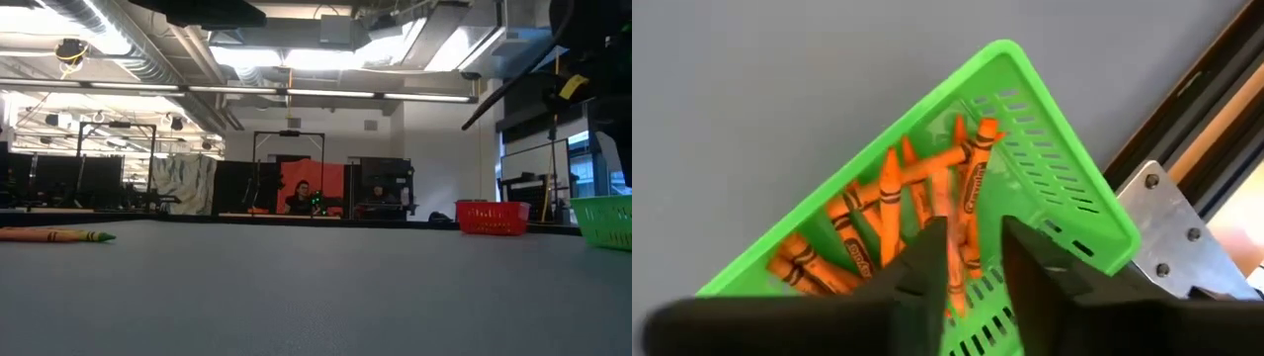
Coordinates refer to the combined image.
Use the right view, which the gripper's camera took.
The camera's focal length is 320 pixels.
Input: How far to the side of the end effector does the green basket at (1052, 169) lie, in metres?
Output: right 0.04 m
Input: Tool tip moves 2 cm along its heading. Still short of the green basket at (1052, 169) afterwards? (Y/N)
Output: Y
